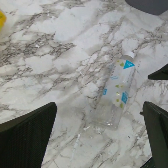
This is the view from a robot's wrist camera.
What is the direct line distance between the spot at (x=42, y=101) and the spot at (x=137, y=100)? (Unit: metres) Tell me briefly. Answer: The 3D distance between the spot at (x=42, y=101) and the spot at (x=137, y=100) comes to 0.263m.
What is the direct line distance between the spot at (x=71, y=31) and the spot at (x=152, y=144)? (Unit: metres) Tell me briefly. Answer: The 3D distance between the spot at (x=71, y=31) and the spot at (x=152, y=144) comes to 0.348m.
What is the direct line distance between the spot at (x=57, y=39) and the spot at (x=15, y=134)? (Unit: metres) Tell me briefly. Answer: The 3D distance between the spot at (x=57, y=39) and the spot at (x=15, y=134) comes to 0.325m.
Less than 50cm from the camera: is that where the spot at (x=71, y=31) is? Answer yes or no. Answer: Yes
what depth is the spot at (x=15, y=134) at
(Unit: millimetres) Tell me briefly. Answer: The range from the camera to the spot at (x=15, y=134) is 88mm.
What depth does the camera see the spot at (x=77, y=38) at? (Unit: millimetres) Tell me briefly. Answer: The range from the camera to the spot at (x=77, y=38) is 402mm.
